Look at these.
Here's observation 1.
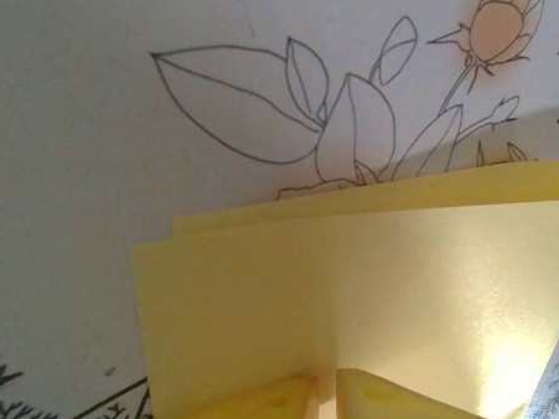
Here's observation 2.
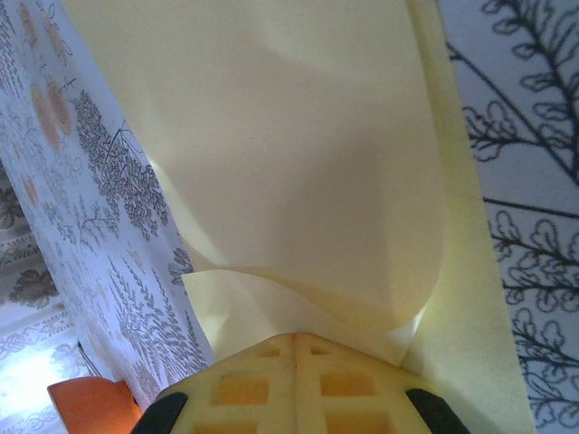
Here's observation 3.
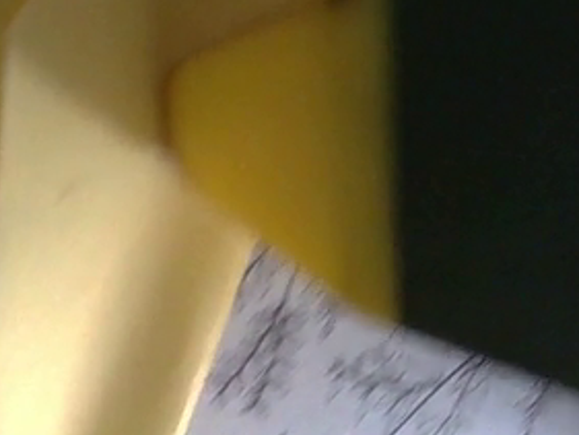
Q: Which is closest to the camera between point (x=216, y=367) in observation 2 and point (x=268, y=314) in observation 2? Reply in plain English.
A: From the camera's viewpoint, the closer of point (x=216, y=367) in observation 2 and point (x=268, y=314) in observation 2 is point (x=216, y=367) in observation 2.
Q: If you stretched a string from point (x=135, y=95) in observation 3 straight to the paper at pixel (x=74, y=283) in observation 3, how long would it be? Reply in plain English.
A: The real-world distance between point (x=135, y=95) in observation 3 and the paper at pixel (x=74, y=283) in observation 3 is approximately 25 mm.
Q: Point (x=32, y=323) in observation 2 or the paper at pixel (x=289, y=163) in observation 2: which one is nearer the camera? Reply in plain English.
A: Out of point (x=32, y=323) in observation 2 and the paper at pixel (x=289, y=163) in observation 2, closest to the camera is the paper at pixel (x=289, y=163) in observation 2.
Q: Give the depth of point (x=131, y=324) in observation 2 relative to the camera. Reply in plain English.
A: The camera is separated from point (x=131, y=324) in observation 2 by 237 mm.
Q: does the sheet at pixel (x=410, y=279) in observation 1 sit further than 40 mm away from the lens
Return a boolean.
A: true
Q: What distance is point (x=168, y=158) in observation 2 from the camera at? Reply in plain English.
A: Measured from the camera, point (x=168, y=158) in observation 2 is 109 mm away.
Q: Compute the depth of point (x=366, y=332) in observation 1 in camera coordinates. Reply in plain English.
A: The distance from the camera to point (x=366, y=332) in observation 1 comes out to 89 mm.
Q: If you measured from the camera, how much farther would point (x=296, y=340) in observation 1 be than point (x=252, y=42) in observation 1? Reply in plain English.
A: The depth of point (x=296, y=340) in observation 1 exceeds that of point (x=252, y=42) in observation 1 by 21 mm.
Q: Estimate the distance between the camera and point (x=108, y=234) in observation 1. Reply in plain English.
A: The depth of point (x=108, y=234) in observation 1 is 62 mm.
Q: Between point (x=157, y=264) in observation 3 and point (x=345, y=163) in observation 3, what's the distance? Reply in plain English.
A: Measured point to point, point (x=157, y=264) in observation 3 and point (x=345, y=163) in observation 3 are 38 mm apart.
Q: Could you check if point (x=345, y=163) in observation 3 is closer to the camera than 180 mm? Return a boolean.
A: true
